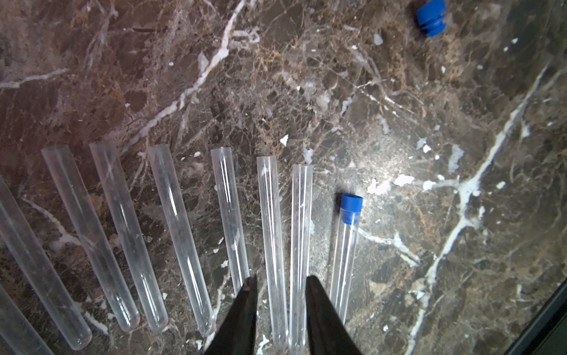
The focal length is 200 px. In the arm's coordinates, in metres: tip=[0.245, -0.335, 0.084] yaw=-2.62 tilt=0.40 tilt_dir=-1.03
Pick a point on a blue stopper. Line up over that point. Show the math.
Blue stopper: pixel (430, 12)
Spot straight below the gripper: (280, 232)
Error right in the image ≈ 0.104 m
Error up in the image ≈ 0.149 m
Image right, in the arm's axes = (cos(yaw), sin(yaw)) = (cos(-2.62), sin(-2.62)) = (-0.867, -0.498)
Image up, in the arm's axes = (-sin(yaw), cos(yaw)) = (0.498, -0.867)
Move = error right · image right + error up · image up = 0.104 · (-0.867, -0.498) + 0.149 · (0.498, -0.867) = (-0.016, -0.181) m
New position = tip + move = (0.245, -0.335) + (-0.016, -0.181) = (0.229, -0.516) m
Distance to move = √((-0.016)² + (-0.181)²) = 0.182 m
Already lined up (within 0.02 m)? 0.182 ≥ 0.02, so no
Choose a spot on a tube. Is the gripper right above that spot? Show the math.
Tube: pixel (58, 156)
Spot straight below the gripper: (280, 232)
Error right in the image ≈ -0.176 m
Error up in the image ≈ 0.059 m
Image right, in the arm's axes = (cos(yaw), sin(yaw)) = (cos(-2.62), sin(-2.62)) = (-0.867, -0.498)
Image up, in the arm's axes = (-sin(yaw), cos(yaw)) = (0.498, -0.867)
Move = error right · image right + error up · image up = -0.176 · (-0.867, -0.498) + 0.059 · (0.498, -0.867) = (0.182, 0.036) m
New position = tip + move = (0.245, -0.335) + (0.182, 0.036) = (0.427, -0.299) m
Distance to move = √(0.182² + 0.036²) = 0.186 m
Lined up (within 0.02 m)? 0.186 ≥ 0.02, so no
